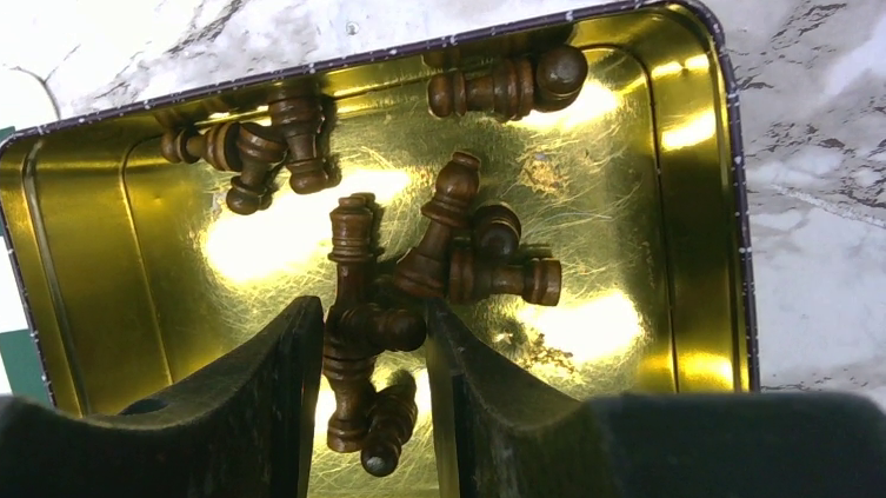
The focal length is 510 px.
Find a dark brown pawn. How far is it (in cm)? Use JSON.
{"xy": [419, 272], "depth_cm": 14.6}
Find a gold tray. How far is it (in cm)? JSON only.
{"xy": [160, 276], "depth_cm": 18.0}
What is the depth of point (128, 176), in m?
0.17
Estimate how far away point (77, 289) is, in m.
0.15
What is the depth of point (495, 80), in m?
0.13
